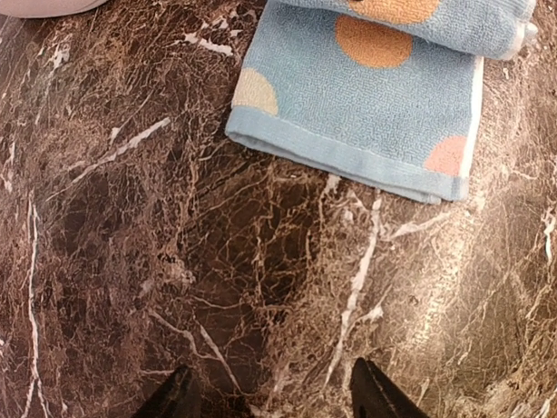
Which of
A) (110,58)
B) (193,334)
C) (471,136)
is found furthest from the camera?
(110,58)

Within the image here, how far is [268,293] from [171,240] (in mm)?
61

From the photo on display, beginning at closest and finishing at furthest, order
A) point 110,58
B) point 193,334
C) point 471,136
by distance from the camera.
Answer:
point 471,136
point 193,334
point 110,58

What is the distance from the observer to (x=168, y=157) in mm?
171

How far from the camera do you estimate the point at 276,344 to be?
0.155 metres

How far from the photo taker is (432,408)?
13.9 centimetres

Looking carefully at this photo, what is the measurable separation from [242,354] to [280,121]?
12.5 cm

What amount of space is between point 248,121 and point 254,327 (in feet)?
0.352

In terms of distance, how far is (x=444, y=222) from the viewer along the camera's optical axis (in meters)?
0.146

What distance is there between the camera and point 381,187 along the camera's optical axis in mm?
149

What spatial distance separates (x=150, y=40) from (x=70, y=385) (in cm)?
26.2

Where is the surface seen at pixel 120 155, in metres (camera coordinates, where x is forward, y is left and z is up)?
(0.176, 0.099, 0.034)

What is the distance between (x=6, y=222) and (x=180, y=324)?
7.28 inches

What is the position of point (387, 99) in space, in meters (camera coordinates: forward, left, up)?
(0.145, -0.056, 0.055)

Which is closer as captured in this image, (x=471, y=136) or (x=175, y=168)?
(x=471, y=136)

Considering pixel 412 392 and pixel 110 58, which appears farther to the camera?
pixel 110 58

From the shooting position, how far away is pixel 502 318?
0.137 metres

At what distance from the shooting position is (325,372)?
15.0 cm

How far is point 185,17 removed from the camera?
0.176 metres

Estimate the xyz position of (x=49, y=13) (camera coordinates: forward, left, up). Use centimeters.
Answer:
(18.1, 19.7, 17.1)

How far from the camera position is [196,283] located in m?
0.164

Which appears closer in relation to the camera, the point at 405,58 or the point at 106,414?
the point at 405,58

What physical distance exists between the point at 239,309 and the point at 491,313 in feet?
0.460
